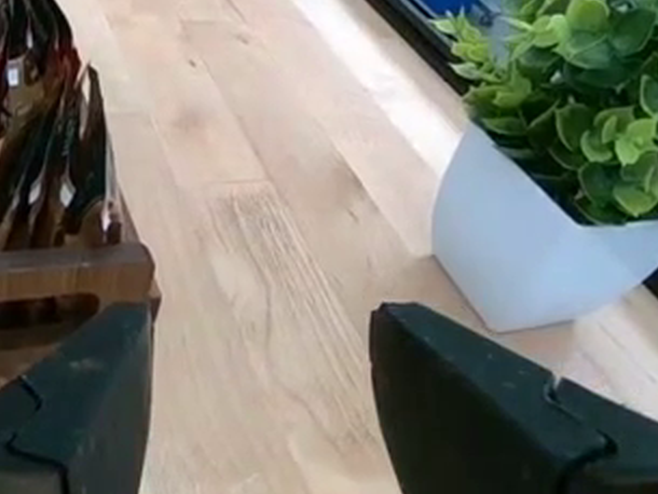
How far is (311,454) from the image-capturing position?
0.232 metres

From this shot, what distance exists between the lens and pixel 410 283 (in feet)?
1.011

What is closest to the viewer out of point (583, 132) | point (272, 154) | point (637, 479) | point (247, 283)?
point (637, 479)

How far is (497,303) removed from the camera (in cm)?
29.0

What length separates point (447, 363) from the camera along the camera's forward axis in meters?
0.084

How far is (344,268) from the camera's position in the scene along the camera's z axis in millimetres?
303

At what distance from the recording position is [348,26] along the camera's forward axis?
0.484 meters

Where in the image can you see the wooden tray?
(7,324)

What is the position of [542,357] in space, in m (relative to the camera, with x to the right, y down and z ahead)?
(0.082, 0.043, 0.300)

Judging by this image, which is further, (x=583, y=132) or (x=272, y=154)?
(x=272, y=154)

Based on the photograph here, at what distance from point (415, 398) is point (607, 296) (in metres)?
0.223

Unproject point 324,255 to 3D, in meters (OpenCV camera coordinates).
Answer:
(-0.003, 0.003, 0.304)

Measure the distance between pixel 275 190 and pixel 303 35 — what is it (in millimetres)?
171

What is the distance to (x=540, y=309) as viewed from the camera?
29.0 centimetres

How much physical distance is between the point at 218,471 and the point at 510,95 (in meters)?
0.161

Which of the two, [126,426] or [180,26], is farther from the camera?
[180,26]

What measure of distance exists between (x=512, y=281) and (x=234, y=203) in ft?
0.389

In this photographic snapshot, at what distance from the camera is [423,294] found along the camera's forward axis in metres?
0.306
